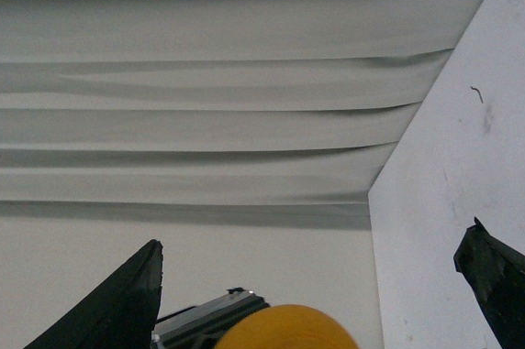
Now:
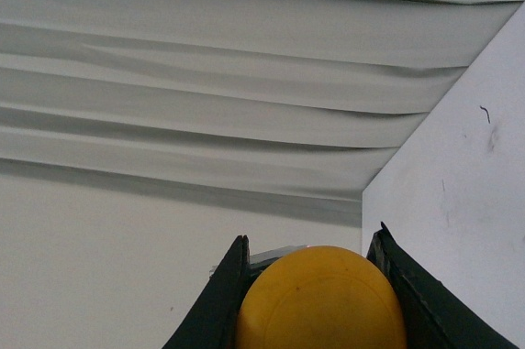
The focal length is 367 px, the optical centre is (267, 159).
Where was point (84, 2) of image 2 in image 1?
[49, 30]
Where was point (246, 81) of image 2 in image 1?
[227, 92]
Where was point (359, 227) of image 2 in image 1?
[369, 230]
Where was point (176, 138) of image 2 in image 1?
[168, 159]
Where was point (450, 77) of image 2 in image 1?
[437, 61]
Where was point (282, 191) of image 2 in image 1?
[285, 202]
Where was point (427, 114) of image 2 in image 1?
[420, 103]
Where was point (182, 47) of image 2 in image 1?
[155, 64]
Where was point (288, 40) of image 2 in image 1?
[262, 44]
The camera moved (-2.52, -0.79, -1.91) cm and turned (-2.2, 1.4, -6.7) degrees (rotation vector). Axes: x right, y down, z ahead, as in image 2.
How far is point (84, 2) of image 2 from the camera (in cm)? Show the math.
Match in image 1: (49, 30)
Lens distortion: small
Corrected for the turn = (49, 30) rotated by (2.2, -1.4, 6.7) degrees = (51, -14)
Parallax in x = 51 − 84 = -33 px
Pixels from centre = 51 − 267 = -216 px
Depth = (focal length × move right − pixels from centre × move ahead) ÷ parallax = (367 × (-2.52) − (-216) × (-1.91)) ÷ (-33) = (-924.84 − 412.56) ÷ (-33) = -1337.4 ÷ (-33) = 40.5 cm
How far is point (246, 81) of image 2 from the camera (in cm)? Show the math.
Match in image 1: (227, 92)
Lens distortion: small
Corrected for the turn = (227, 92) rotated by (2.2, -1.4, 6.7) degrees = (227, 72)
Parallax in x = 227 − 246 = -19 px
Pixels from centre = 227 − 267 = -40 px
Depth = (focal length × move right − pixels from centre × move ahead) ÷ parallax = (367 × (-2.52) − (-40) × (-1.91)) ÷ (-19) = (-924.84 − 76.4) ÷ (-19) = -1001.24 ÷ (-19) = 52.7 cm
